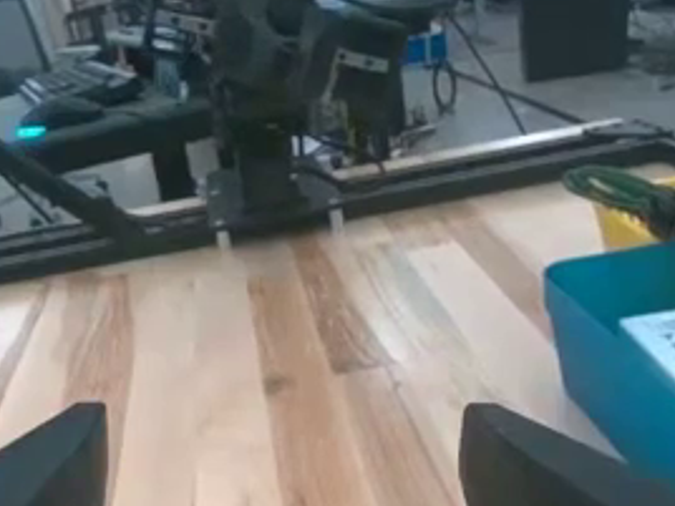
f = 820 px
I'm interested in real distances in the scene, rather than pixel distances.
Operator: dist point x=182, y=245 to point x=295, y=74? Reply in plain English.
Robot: The direct distance between point x=182, y=245 and point x=295, y=74 works out to 27 cm.
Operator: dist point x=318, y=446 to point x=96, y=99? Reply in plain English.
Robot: The direct distance between point x=318, y=446 and point x=96, y=99 works out to 92 cm.
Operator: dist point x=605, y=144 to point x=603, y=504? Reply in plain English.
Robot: The direct distance between point x=605, y=144 and point x=603, y=504 works out to 81 cm.
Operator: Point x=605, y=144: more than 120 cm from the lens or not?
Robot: No
